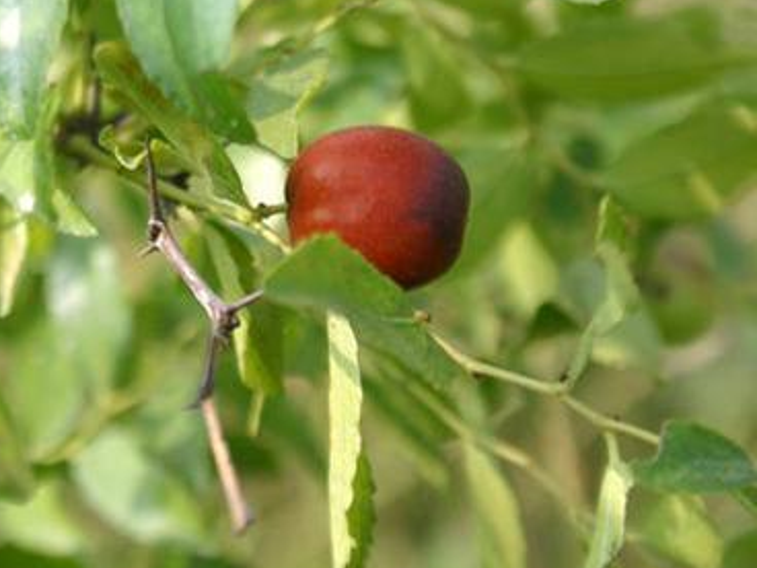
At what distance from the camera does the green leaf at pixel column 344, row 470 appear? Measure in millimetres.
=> 325 mm
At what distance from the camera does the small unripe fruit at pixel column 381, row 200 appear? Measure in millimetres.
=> 338 mm
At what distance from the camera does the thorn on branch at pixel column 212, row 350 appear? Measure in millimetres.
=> 330 mm
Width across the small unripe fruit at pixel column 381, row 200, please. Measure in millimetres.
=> 15 mm
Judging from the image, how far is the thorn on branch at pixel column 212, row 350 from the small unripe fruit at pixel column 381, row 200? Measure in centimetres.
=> 2.8 cm
